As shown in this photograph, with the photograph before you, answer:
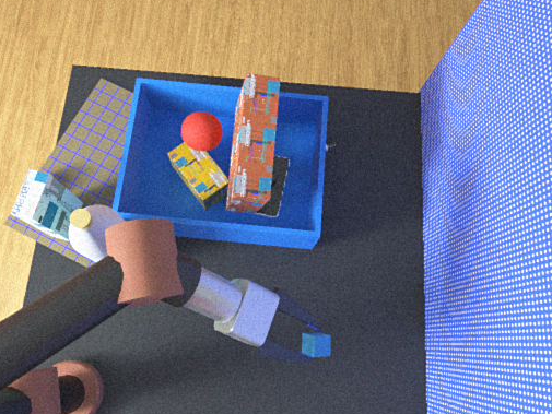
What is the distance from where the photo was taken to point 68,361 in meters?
0.891

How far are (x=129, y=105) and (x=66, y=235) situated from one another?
33.2 cm

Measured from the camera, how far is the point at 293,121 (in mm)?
1081

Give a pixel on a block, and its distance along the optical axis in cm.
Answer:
(316, 344), 76.2 cm

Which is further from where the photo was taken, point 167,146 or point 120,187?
point 167,146

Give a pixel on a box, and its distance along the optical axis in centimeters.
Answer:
[253, 144], 80.8 centimeters

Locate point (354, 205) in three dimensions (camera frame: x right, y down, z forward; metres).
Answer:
(0.174, -0.003, 1.050)

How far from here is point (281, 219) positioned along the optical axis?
1.025m

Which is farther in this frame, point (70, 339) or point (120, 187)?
point (120, 187)

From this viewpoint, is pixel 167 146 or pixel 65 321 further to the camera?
pixel 167 146

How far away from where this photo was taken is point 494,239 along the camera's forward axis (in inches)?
29.11

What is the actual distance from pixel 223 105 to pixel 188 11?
1450mm

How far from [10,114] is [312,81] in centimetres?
136.4

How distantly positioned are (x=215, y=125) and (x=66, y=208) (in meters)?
0.345

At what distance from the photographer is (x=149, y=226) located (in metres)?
0.605

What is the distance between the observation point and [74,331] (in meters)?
0.562

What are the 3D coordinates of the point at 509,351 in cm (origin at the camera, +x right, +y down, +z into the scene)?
(32.7, 20.2, 67.2)

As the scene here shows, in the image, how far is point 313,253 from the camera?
1.014m

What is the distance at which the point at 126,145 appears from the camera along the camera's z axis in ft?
3.033
